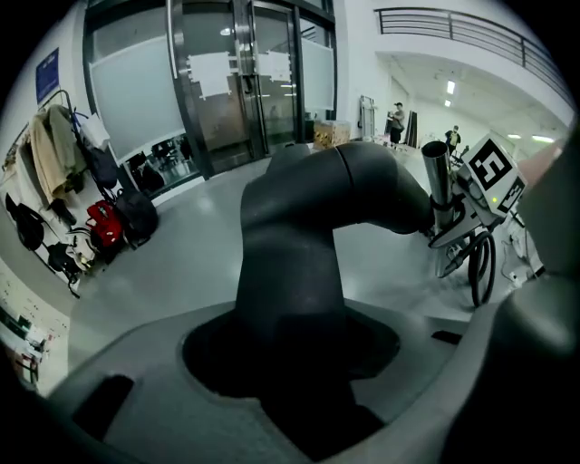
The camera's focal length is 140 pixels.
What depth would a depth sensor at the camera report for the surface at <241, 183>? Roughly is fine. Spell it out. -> four feet
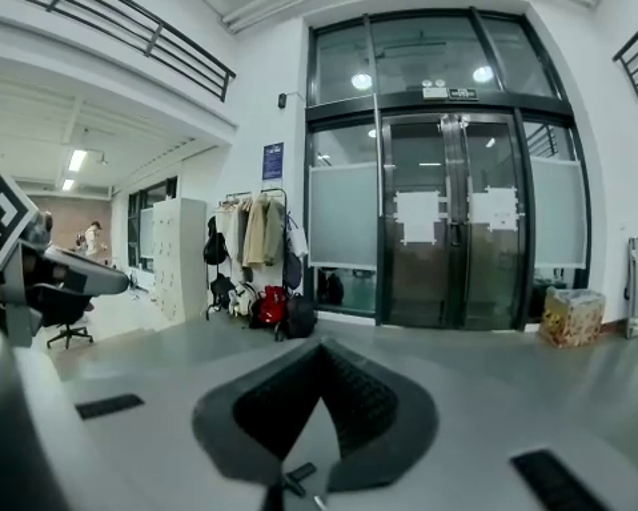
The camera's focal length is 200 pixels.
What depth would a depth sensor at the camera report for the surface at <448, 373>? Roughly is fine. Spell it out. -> four feet
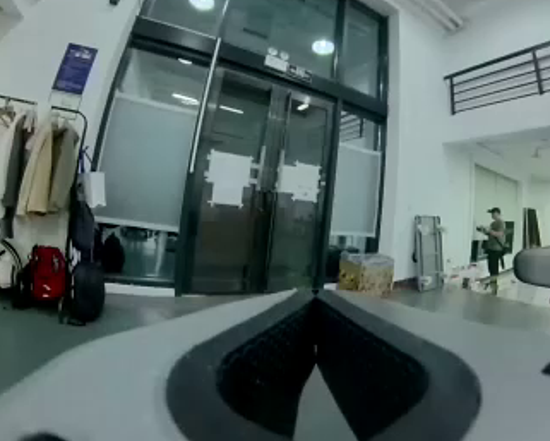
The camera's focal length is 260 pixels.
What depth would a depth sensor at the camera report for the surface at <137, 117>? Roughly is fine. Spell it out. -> eight feet
